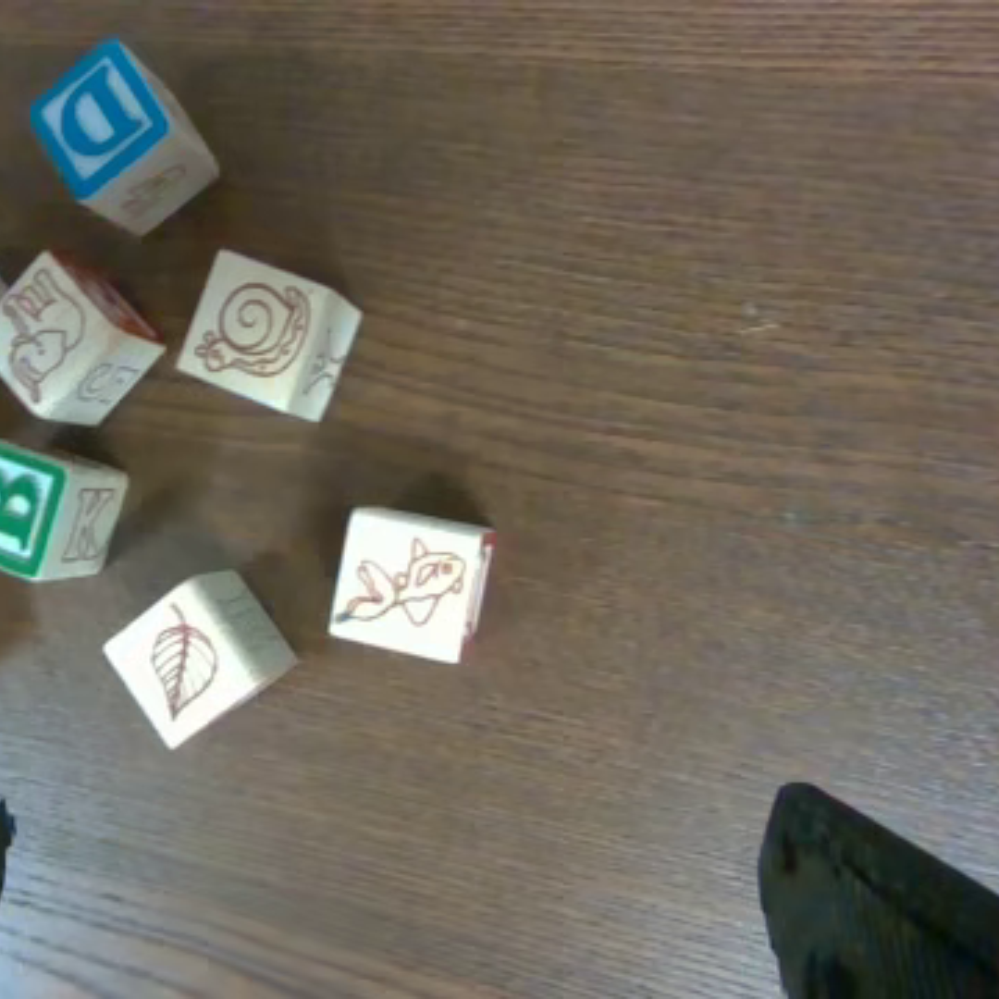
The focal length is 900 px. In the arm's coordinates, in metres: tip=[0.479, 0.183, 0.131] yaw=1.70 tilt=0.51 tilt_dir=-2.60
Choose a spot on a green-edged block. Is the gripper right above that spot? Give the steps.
Green-edged block: pixel (12, 481)
Where the gripper would land: (497, 652)
Error right in the image ≈ -0.119 m
Error up in the image ≈ 0.042 m
Image right, in the arm's axes = (cos(yaw), sin(yaw)) = (cos(1.70), sin(1.70)) = (-0.129, 0.992)
Image up, in the arm's axes = (-sin(yaw), cos(yaw)) = (-0.992, -0.129)
Move = error right × image right + error up × image up = -0.119 × (-0.129, 0.992) + 0.042 × (-0.992, -0.129) = (-0.026, -0.123) m
Target = tip + move = (0.479, 0.183) + (-0.026, -0.123) = (0.453, 0.060) m
Length of the move = √((-0.026)² + (-0.123)²) = 0.126 m
Lined up (within 0.02 m)? 0.126 ≥ 0.02, so no
